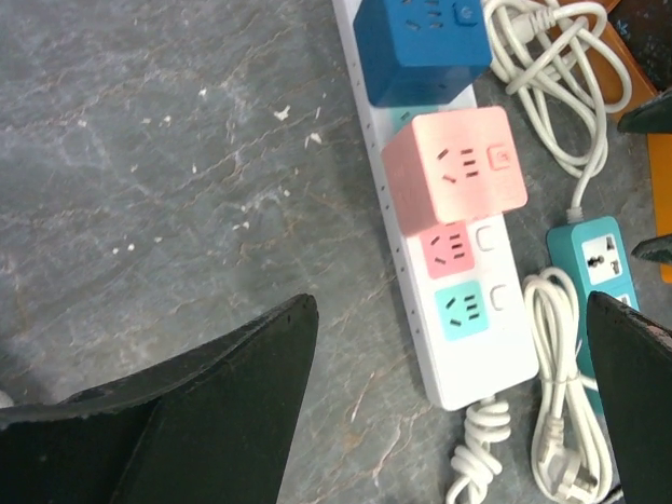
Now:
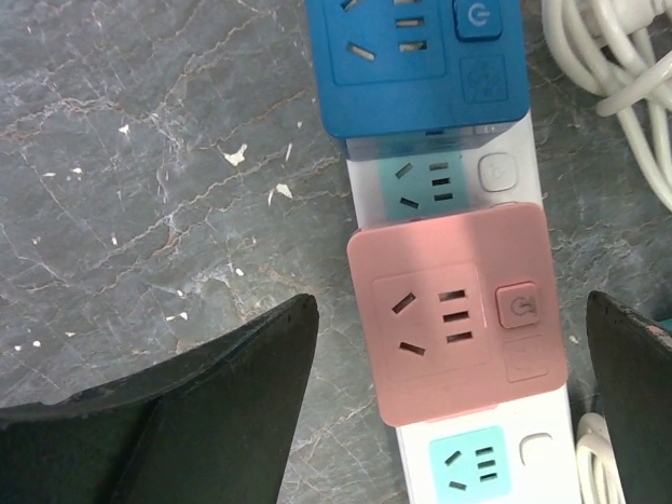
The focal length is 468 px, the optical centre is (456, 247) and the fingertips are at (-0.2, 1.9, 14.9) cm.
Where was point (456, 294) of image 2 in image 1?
[468, 151]
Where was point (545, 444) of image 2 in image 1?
[504, 293]
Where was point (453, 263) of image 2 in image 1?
[466, 134]
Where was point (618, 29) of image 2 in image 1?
[516, 40]
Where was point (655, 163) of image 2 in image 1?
[541, 123]
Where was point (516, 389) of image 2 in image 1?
[503, 204]
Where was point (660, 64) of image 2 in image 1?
[538, 60]
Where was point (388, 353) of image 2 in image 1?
[436, 181]
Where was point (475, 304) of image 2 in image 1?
[478, 156]
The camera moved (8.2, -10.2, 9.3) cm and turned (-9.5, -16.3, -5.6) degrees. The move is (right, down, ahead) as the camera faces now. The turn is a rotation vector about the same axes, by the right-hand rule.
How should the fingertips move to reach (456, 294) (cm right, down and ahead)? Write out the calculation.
Same point in image 1: (468, 151)
Lens distortion: small
Without the rotation = (468, 151) rotated by (9.5, 16.3, 5.6) degrees = (625, 67)
Disparity in y = 67 - 294 = -227 px
Pixels from centre = 67 - 247 = -180 px
Depth = (focal length × move down - pixels from centre × move ahead) / disparity = (468 × (-10.2) - (-180) × 9.3) / (-227) = (-4773.6 - (-1674)) / (-227) = -3099.6 / (-227) = 13.7 cm
Right of the camera = (x - centre x) × depth / focal length = (456 - 456) × 13.7 / 468 = 0.0 cm
Down from the camera = (y - centre y) × depth / focal length = (294 - 247) × 13.7 / 468 = 1.4 cm
From the fingertips = (right, down, depth) - fingertips = (0.0, 1.4, 13.7) - (-0.2, 1.9, 14.9) = (0.2, -0.5, -1.2) cm
Between the fingers? maybe
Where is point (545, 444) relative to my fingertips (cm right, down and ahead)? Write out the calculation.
Same point in image 1: (504, 293)
Lens distortion: small
Without the rotation = (504, 293) rotated by (9.5, 16.3, 5.6) degrees = (645, 227)
Disparity in y = 227 - 444 = -217 px
Pixels from centre = 227 - 247 = -20 px
Depth = (focal length × move down - pixels from centre × move ahead) / disparity = (468 × (-10.2) - (-20) × 9.3) / (-217) = (-4773.6 - (-186)) / (-217) = -4587.6 / (-217) = 21.1 cm
Right of the camera = (x - centre x) × depth / focal length = (545 - 456) × 21.1 / 468 = 4.0 cm
Down from the camera = (y - centre y) × depth / focal length = (444 - 247) × 21.1 / 468 = 8.9 cm
From the fingertips = (right, down, depth) - fingertips = (4.0, 8.9, 21.1) - (-0.2, 1.9, 14.9) = (4.2, 7.0, 6.2) cm
Between the fingers? no
